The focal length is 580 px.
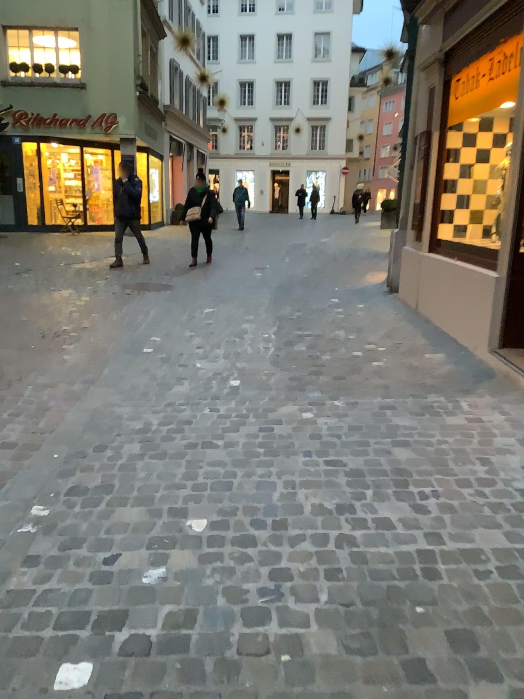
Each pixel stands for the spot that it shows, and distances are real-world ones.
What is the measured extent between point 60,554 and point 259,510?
2.53 feet

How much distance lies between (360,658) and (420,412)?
191cm

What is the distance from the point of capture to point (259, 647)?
1675 millimetres

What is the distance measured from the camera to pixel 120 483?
102 inches

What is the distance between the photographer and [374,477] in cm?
262

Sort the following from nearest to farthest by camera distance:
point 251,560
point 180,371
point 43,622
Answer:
point 43,622 → point 251,560 → point 180,371

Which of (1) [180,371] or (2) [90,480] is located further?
(1) [180,371]

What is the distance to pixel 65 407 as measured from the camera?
346cm

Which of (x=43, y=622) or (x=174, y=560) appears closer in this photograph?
(x=43, y=622)

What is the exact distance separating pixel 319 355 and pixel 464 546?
2493 mm

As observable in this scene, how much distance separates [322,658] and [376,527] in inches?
27.1

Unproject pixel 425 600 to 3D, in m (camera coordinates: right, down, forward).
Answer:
(0.53, 0.82, 1.85)

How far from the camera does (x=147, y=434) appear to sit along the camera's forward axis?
3.11 metres

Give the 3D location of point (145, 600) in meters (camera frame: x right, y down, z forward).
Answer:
(-0.37, 0.83, 1.86)

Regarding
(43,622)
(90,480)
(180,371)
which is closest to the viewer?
(43,622)

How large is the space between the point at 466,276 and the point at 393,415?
184 centimetres

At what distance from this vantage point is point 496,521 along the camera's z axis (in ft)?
7.43

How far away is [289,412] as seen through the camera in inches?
134

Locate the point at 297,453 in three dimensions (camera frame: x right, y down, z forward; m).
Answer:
(0.18, 0.55, 2.87)

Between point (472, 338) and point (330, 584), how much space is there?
3.10 metres

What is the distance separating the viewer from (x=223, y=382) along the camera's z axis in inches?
154

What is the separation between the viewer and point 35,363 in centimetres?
421
